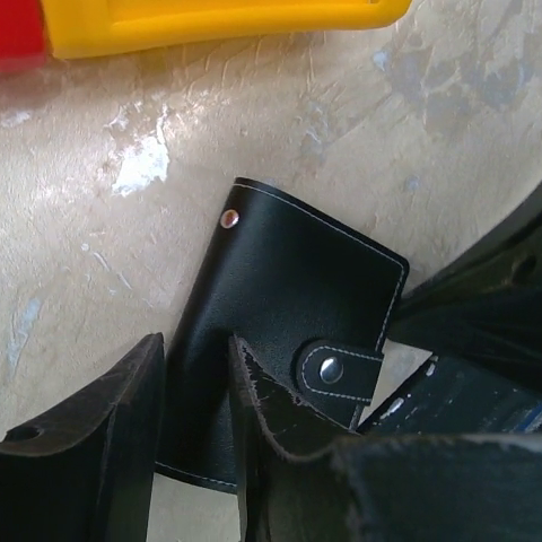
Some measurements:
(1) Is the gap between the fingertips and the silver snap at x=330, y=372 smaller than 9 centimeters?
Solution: Yes.
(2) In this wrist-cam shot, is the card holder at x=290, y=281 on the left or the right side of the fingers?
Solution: Right.
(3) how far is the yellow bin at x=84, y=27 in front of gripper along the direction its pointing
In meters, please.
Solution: 0.040 meters.
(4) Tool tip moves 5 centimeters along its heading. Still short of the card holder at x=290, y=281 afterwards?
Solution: No.
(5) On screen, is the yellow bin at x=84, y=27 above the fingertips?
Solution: Yes.
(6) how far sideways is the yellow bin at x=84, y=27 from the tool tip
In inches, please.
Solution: Left 1.0 inches.
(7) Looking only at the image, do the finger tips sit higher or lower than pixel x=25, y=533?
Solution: Higher.
